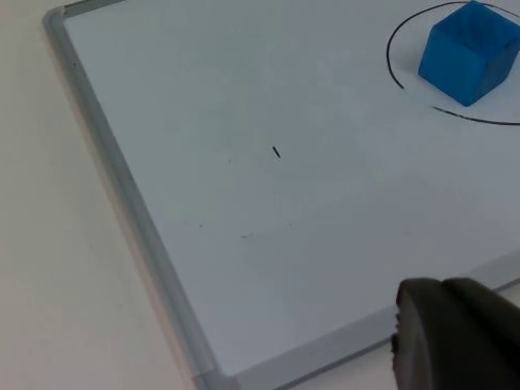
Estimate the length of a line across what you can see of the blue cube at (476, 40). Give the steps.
Physical size ≈ 6.9 cm
Edge pixels: (446, 92), (494, 11)
Size in the image = √((494 − 446)² + (92 − 11)²) = 94 px
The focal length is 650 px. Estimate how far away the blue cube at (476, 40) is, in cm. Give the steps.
Distance = focal length × physical size ÷ size in the image = 650 × 6.9 ÷ 94 = 47.7 cm
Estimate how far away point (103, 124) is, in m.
0.518
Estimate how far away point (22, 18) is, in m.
0.609
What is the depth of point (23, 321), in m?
0.413
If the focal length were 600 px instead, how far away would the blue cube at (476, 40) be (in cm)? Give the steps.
Distance = focal length × physical size ÷ size in the image = 600 × 6.9 ÷ 94 = 44.0 cm
